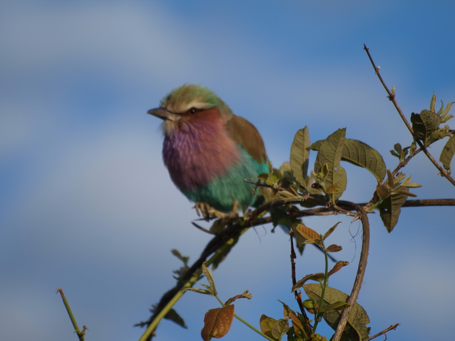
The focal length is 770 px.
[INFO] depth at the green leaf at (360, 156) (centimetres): 72
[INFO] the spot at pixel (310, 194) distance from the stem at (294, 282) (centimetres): 9
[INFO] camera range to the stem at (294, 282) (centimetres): 66
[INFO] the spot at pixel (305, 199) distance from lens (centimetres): 71
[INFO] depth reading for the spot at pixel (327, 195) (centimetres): 70
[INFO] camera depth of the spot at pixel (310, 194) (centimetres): 71
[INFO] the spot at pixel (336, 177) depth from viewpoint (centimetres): 70
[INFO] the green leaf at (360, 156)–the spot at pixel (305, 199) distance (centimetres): 7
